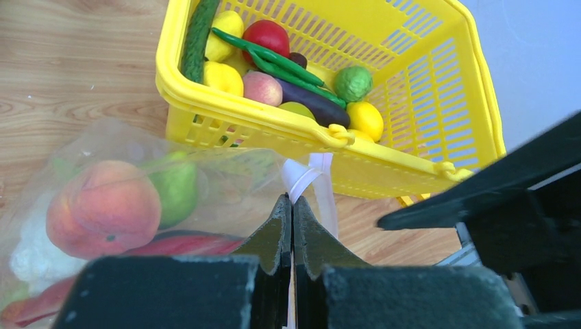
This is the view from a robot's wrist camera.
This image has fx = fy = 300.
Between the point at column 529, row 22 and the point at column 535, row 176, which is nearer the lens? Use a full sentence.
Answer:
Depth-wise, of the point at column 535, row 176 and the point at column 529, row 22, the nearer is the point at column 535, row 176.
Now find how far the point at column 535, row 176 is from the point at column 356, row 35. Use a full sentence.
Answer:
distance from the point at column 356, row 35 to the point at column 535, row 176 is roughly 44.5cm
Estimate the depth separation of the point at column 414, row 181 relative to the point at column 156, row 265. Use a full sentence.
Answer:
Taking the point at column 156, row 265 as the reference, the point at column 414, row 181 is farther away by 33.2cm.
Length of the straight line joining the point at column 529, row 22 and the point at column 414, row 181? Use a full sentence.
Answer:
From the point at column 529, row 22 to the point at column 414, row 181 it is 50.6cm.
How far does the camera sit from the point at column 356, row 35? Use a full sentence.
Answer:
From the lens, the point at column 356, row 35 is about 52.8cm away.
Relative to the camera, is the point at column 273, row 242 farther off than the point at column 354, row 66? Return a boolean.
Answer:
False
